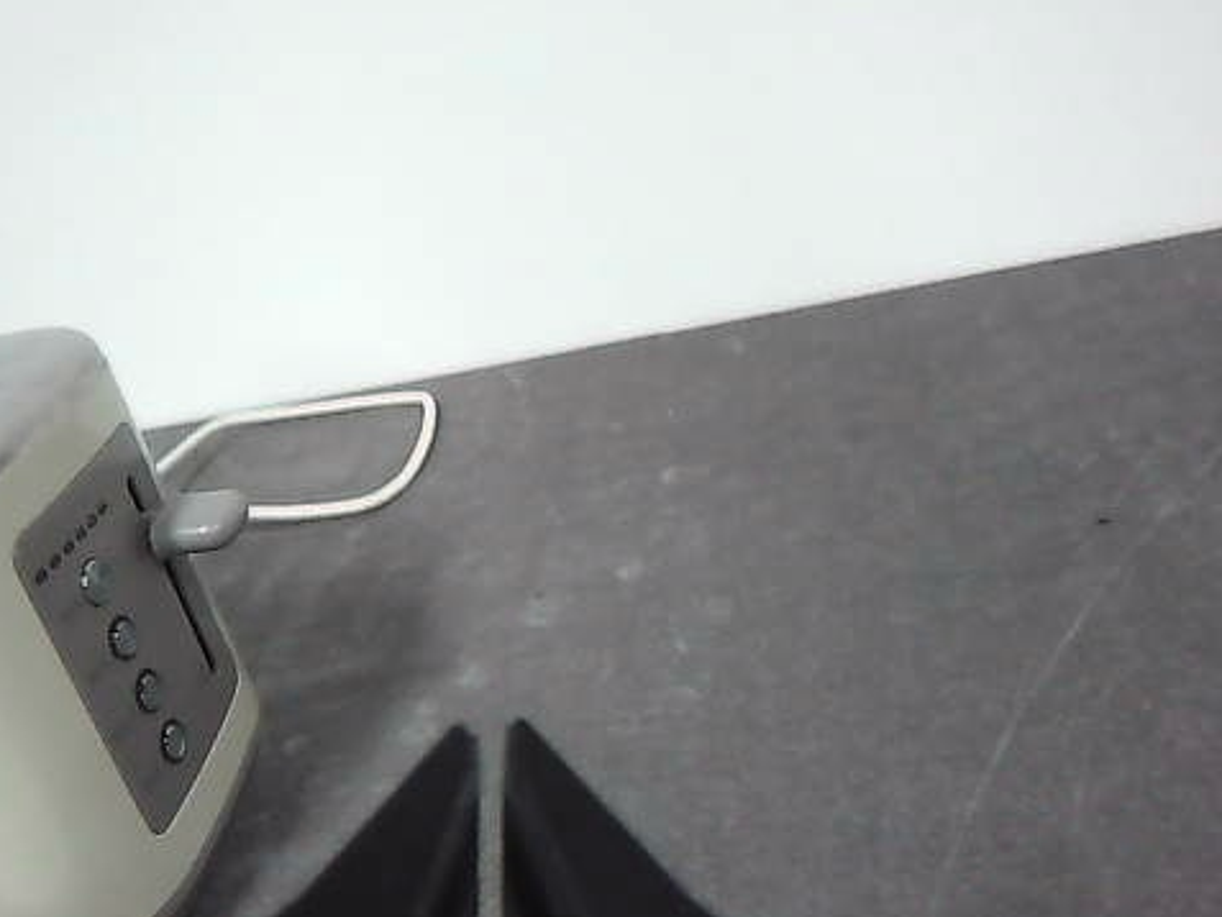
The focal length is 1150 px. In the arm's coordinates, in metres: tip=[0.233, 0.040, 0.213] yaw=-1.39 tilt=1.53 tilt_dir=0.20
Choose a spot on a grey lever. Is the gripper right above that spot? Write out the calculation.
Grey lever: at (198, 523)
Spot straight below the gripper: below the image
Gap right in the image ≈ -0.116 m
Gap up in the image ≈ 0.239 m
Image right, in the arm's axes = (cos(yaw), sin(yaw)) = (cos(-1.39), sin(-1.39)) = (0.180, -0.984)
Image up, in the arm's axes = (-sin(yaw), cos(yaw)) = (0.984, 0.180)
Move = gap right · image right + gap up · image up = -0.116 · (0.180, -0.984) + 0.239 · (0.984, 0.180) = (0.214, 0.157) m
New position = tip + move = (0.233, 0.040) + (0.214, 0.157) = (0.447, 0.197) m
Distance to move = √(0.214² + 0.157²) = 0.265 m
Lined up (within 0.02 m)? 0.265 ≥ 0.02, so no
